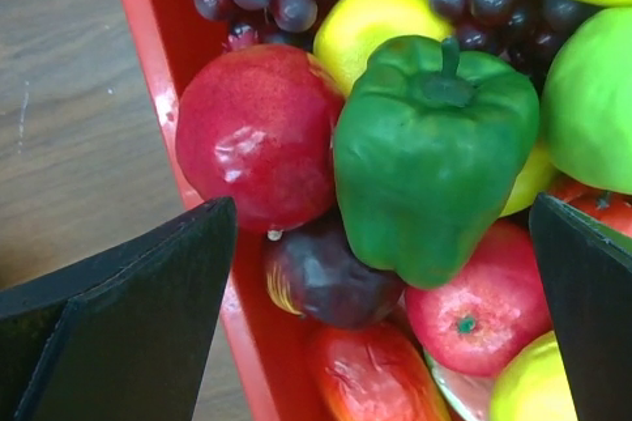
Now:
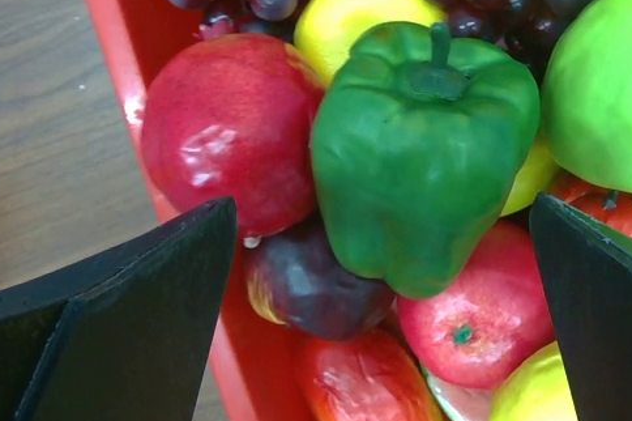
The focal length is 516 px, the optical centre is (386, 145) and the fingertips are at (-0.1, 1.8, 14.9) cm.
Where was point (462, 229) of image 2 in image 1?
[469, 222]
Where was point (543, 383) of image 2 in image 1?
[541, 368]
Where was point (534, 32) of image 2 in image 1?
[535, 45]
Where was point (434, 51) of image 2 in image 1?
[444, 63]
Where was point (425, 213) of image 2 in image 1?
[435, 208]
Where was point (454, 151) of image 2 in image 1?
[462, 152]
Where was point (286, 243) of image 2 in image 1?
[304, 238]
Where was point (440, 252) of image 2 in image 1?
[448, 244]
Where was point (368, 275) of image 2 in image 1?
[381, 266]
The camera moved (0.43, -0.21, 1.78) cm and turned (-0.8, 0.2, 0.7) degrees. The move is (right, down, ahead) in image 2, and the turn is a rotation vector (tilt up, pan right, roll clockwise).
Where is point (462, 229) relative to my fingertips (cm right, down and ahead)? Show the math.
In image 1: (469, 222)
Lens distortion: small
Corrected for the turn = (469, 222) rotated by (0.8, -0.2, -0.7) degrees = (468, 214)
Disparity in y = 214 − 229 = -15 px
Pixels from centre = 214 − 145 = 69 px
Depth = (focal length × move down − pixels from centre × move ahead) / disparity = (516 × (-0.21) − 69 × 1.78) / (-15) = (-108.36 − 122.82) / (-15) = -231.18 / (-15) = 15.4 cm
Right of the camera = (x − centre x) × depth / focal length = (462 − 386) × 15.4 / 516 = 2.3 cm
Down from the camera = (y − centre y) × depth / focal length = (229 − 145) × 15.4 / 516 = 2.5 cm
From the fingertips = (right, down, depth) − fingertips = (2.3, 2.5, 15.4) − (-0.1, 1.8, 14.9) = (2.4, 0.7, 0.5) cm
Between the fingers? maybe
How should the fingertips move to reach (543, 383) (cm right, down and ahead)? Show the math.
In image 1: (541, 368)
Lens distortion: small
Corrected for the turn = (541, 368) rotated by (0.8, -0.2, -0.7) degrees = (541, 357)
Disparity in y = 357 − 383 = -26 px
Pixels from centre = 357 − 145 = 212 px
Depth = (focal length × move down − pixels from centre × move ahead) / disparity = (516 × (-0.21) − 212 × 1.78) / (-26) = (-108.36 − 377.36) / (-26) = -485.72 / (-26) = 18.7 cm
Right of the camera = (x − centre x) × depth / focal length = (543 − 386) × 18.7 / 516 = 5.7 cm
Down from the camera = (y − centre y) × depth / focal length = (383 − 145) × 18.7 / 516 = 8.6 cm
From the fingertips = (right, down, depth) − fingertips = (5.7, 8.6, 18.7) − (-0.1, 1.8, 14.9) = (5.8, 6.8, 3.8) cm
Between the fingers? no
